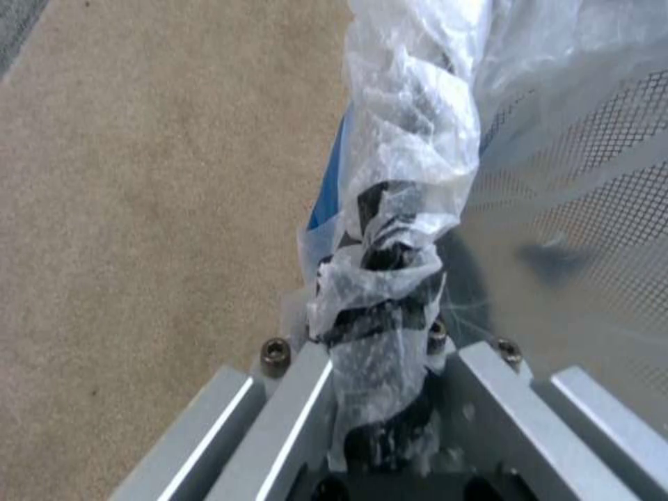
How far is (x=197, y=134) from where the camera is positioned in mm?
441

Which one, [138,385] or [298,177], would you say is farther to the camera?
[298,177]

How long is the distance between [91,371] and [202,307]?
0.12m

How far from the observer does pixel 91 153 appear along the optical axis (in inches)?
16.02

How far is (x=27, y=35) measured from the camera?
436mm

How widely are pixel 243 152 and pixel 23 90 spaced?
266 millimetres

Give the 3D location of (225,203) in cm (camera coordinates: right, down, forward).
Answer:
(-14.1, -4.8, 42.8)

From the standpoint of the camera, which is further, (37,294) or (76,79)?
(76,79)

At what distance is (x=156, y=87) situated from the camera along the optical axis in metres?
0.45

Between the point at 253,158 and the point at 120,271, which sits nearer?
the point at 120,271

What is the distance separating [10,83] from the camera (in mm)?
406

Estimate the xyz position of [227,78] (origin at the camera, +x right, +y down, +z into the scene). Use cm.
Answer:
(-15.1, -18.3, 47.0)

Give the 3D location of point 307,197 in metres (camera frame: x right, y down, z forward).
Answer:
(-0.038, -0.056, 0.456)

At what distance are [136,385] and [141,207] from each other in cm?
15.6

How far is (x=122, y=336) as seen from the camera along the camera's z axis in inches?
14.52

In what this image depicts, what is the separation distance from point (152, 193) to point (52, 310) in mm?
139

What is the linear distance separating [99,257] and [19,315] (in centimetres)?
8.4

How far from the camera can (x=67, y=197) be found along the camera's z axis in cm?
38.9

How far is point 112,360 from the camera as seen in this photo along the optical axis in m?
0.36

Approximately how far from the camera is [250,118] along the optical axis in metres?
0.46

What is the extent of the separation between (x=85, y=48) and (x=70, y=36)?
0.02 m
